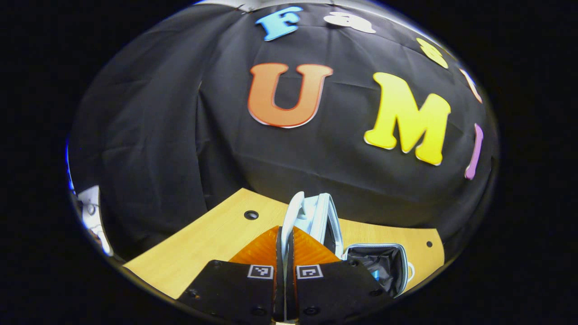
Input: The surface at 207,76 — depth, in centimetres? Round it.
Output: 44 centimetres.
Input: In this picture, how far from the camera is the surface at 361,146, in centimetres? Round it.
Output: 40 centimetres.
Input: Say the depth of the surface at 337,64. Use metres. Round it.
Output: 0.34 metres.
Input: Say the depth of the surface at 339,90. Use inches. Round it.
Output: 15 inches.
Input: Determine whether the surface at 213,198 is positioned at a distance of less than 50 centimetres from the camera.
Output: No.
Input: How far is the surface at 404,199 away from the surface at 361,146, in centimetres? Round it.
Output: 29 centimetres.
